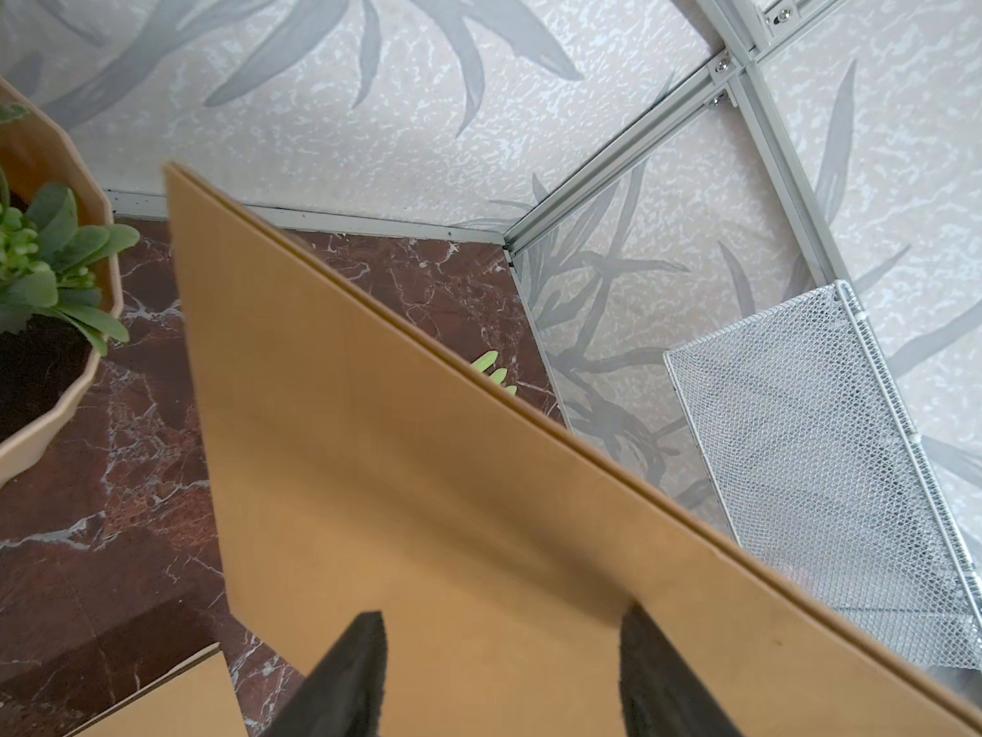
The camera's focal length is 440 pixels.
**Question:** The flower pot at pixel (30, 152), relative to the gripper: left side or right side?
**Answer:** Left

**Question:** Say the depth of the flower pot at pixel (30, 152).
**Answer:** 18.6 cm

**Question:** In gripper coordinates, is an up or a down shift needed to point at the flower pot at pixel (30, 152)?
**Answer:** Up

